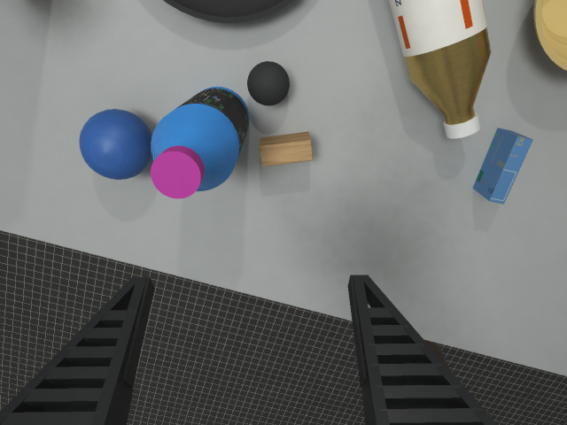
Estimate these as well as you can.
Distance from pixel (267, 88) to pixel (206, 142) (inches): 4.8
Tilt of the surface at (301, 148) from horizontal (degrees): 0
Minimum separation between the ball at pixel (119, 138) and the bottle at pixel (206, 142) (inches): 1.2
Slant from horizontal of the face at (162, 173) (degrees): 0
